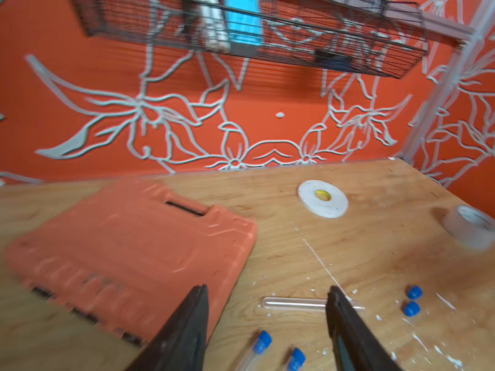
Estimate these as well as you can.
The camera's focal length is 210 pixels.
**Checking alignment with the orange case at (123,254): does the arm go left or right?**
left

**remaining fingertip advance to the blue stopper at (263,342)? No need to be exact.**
8 centimeters

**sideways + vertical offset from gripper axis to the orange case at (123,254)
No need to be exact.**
19 centimeters left / 11 centimeters down

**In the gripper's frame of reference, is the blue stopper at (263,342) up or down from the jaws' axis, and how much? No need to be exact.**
19 centimeters down

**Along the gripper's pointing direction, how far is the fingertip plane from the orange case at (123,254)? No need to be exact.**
13 centimeters

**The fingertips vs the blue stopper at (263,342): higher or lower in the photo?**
higher

